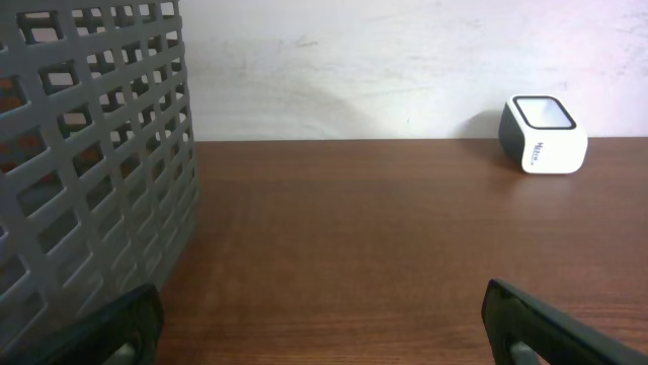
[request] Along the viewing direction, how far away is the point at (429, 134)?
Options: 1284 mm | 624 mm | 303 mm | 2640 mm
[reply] 624 mm
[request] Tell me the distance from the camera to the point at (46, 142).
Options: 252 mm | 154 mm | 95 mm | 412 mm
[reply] 154 mm
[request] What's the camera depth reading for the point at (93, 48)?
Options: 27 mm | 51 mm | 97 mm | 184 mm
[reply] 184 mm
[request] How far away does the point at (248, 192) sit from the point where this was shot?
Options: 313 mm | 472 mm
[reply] 472 mm
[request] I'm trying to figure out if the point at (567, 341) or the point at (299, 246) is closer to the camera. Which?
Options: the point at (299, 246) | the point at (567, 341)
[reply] the point at (567, 341)
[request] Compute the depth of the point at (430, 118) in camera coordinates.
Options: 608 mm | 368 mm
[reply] 608 mm
